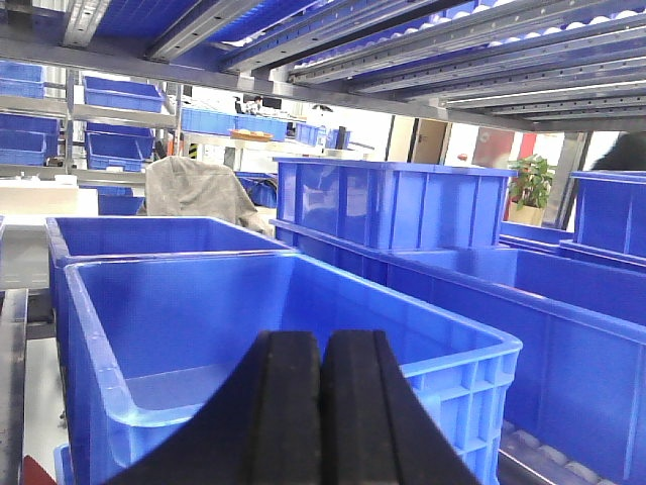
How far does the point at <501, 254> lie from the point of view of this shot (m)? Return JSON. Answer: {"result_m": 0.931}
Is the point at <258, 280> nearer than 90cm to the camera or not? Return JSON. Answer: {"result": true}
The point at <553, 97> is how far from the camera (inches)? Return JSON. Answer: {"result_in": 41.7}
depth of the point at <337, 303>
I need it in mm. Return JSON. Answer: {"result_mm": 611}
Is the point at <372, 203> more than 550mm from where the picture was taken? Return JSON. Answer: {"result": true}
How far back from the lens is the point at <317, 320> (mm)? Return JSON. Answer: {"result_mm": 650}
